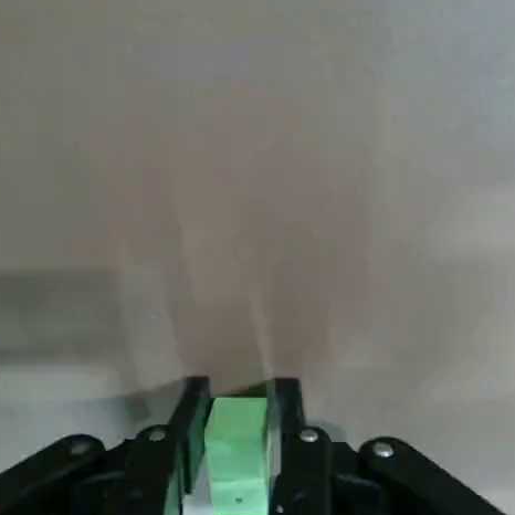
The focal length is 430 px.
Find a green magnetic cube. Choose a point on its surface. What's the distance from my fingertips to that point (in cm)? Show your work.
Where the fingertips would meet: at (245, 401), depth ≈ 15.6 cm
Green magnetic cube: at (237, 450), depth ≈ 12.9 cm
Forward = object depth − fingertip depth = 12.9 − 15.6 = -2.7 cm
Right of the fingertips ≈ -0.1 cm
Down from the fingertips ≈ 0.6 cm
Total distance = √(forward² + right² + down²) = √((-2.7)² + (-0.1)² + 0.6²) = 2.8 cm
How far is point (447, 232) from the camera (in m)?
0.137
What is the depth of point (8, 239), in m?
0.139
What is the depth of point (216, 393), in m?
0.154
